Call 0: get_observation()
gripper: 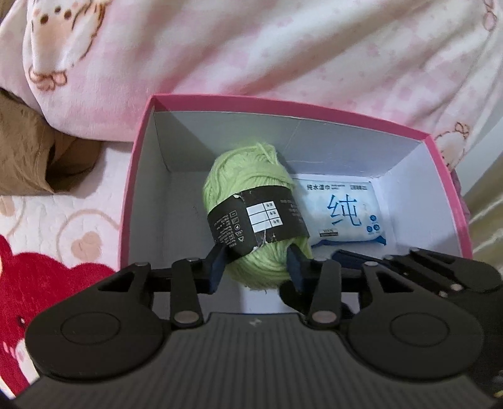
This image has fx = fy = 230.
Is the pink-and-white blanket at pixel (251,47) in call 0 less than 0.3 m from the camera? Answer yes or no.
Yes.
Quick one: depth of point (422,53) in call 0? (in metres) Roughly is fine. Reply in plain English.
Its depth is about 0.16 m.
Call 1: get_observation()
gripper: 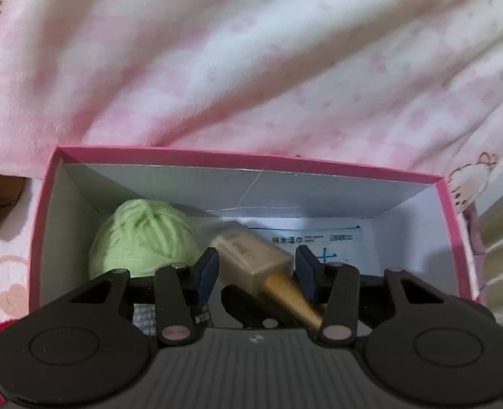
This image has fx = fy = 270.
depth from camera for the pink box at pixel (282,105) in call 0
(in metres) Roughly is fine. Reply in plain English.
Close to 0.17 m.
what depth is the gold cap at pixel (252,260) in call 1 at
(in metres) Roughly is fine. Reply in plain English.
That's 0.15 m.
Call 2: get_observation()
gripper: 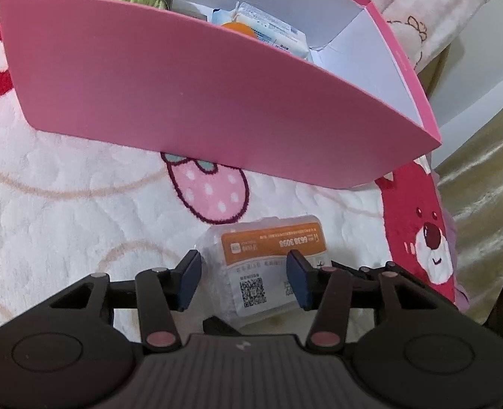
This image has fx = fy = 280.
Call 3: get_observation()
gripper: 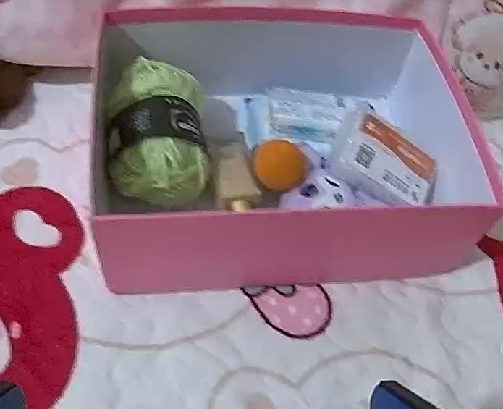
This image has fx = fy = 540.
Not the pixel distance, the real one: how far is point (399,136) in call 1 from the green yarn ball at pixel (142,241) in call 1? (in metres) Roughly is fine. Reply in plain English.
Approximately 0.20 m.
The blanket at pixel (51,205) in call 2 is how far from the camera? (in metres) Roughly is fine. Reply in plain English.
I'd estimate 0.13 m.
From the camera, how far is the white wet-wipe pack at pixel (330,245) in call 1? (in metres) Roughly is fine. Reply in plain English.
About 0.24 m.
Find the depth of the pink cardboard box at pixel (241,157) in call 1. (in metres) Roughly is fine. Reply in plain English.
The depth is 0.14 m.
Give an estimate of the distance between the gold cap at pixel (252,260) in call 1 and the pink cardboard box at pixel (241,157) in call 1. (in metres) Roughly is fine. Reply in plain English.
Approximately 0.06 m.
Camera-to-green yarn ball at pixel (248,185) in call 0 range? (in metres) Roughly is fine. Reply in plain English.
The green yarn ball at pixel (248,185) in call 0 sits about 0.17 m away.
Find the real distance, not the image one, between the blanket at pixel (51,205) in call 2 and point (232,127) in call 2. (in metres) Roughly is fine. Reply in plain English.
Around 0.12 m.
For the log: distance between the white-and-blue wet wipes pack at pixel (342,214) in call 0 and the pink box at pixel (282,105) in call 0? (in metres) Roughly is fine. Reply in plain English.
Roughly 0.14 m.
